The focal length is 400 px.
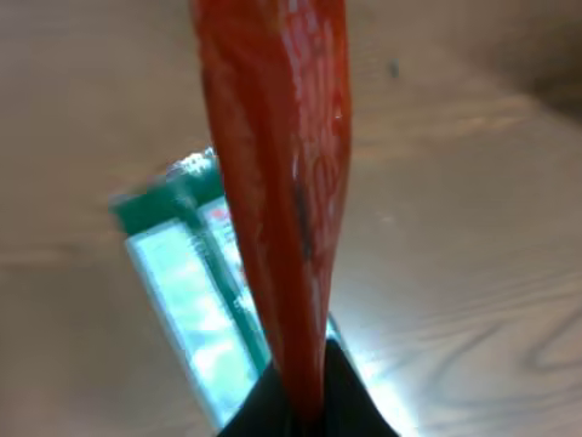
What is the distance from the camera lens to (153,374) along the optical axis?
1.184ft

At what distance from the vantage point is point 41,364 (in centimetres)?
36.0

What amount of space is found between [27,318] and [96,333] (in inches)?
2.48

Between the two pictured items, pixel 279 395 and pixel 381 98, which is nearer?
pixel 279 395

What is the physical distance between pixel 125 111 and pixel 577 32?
1.409 feet

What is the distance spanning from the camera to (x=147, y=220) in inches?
13.96

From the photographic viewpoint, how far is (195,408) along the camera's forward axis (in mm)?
361

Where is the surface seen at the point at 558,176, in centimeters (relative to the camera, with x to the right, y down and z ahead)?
(25.4, -4.0, 36.2)

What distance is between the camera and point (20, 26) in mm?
359

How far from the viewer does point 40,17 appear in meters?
0.359

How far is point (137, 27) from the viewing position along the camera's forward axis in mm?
359

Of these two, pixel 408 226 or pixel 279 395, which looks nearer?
pixel 279 395

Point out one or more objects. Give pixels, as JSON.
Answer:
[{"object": "thin red packet", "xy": [277, 182]}]

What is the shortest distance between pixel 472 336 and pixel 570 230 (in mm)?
138

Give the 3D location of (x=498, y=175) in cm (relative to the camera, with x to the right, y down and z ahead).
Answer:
(19.6, -4.0, 36.2)

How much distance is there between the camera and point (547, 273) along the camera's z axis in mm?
362

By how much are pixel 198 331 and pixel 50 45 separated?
0.948ft
